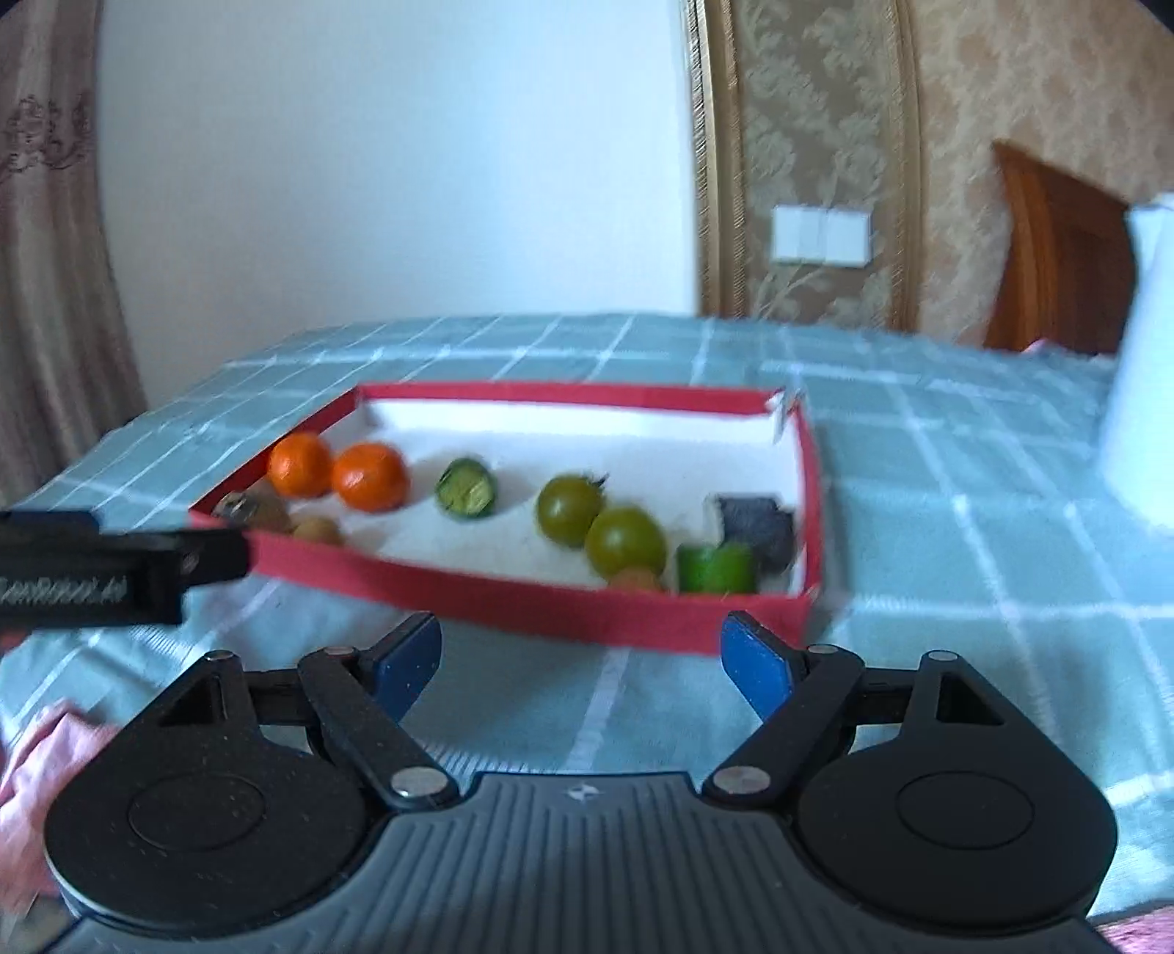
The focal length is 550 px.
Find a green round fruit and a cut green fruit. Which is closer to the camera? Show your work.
Green round fruit: pixel (625, 538), depth ≈ 22.1 cm
Cut green fruit: pixel (727, 568), depth ≈ 18.8 cm
Comparison: 18.8 < 22.1
Closer: cut green fruit
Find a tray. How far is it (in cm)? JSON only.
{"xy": [666, 448], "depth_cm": 33.8}
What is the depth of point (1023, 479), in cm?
28.6
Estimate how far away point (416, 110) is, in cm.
74.4
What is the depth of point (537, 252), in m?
0.876
